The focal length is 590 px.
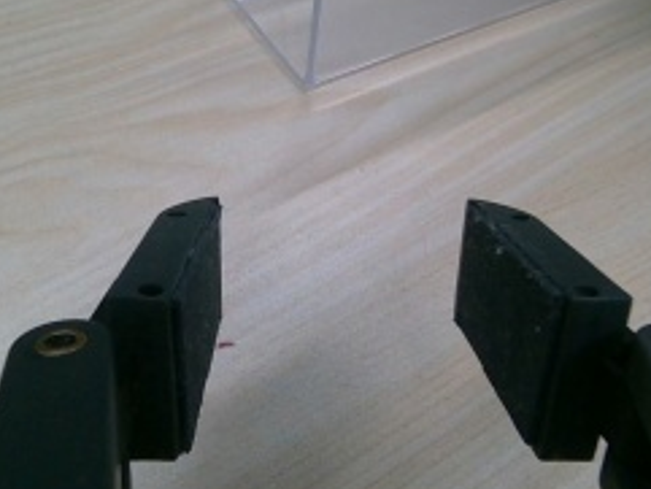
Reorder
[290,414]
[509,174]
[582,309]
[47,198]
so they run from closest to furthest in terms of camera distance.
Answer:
[582,309]
[290,414]
[47,198]
[509,174]

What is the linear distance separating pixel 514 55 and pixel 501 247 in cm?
13.1

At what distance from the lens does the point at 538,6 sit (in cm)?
21.4

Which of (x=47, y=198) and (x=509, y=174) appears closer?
(x=47, y=198)

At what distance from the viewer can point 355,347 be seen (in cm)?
13.6

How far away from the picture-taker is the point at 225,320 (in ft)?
0.446

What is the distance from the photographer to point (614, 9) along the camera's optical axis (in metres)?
0.220

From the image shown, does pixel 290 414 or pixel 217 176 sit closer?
pixel 290 414

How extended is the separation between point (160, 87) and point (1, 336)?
8.5 cm

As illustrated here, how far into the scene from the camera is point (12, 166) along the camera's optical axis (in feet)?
0.499

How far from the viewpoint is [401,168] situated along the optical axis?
0.548 feet

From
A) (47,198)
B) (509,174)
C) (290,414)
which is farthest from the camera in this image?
(509,174)

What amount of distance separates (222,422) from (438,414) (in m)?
0.047

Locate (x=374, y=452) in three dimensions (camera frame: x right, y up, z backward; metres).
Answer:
(0.010, -0.044, -0.123)

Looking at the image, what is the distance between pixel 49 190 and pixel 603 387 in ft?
0.439

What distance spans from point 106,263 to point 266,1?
0.362 feet

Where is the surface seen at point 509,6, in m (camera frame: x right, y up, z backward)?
(0.063, 0.081, -0.203)

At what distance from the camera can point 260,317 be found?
0.450 ft

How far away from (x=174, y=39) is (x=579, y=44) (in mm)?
138

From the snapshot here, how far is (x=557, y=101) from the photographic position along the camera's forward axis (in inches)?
7.48

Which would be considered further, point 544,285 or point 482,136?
point 482,136

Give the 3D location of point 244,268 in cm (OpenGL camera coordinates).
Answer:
(-2.0, -0.6, -14.4)

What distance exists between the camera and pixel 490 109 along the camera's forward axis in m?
0.184
